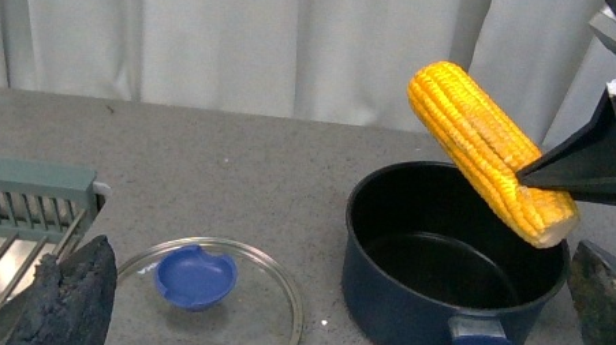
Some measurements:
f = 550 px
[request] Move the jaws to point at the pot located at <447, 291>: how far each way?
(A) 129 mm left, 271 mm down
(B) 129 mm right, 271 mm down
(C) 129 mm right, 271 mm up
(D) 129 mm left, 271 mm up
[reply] (B) 129 mm right, 271 mm down
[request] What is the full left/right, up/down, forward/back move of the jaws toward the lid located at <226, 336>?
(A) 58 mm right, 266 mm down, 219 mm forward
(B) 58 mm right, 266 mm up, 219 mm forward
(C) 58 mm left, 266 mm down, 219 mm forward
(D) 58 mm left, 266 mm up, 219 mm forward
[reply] (C) 58 mm left, 266 mm down, 219 mm forward
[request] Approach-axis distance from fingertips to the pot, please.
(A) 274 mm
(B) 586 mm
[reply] (A) 274 mm
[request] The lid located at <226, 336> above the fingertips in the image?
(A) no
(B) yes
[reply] (A) no
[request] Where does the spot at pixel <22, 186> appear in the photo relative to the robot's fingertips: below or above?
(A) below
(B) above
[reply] (B) above
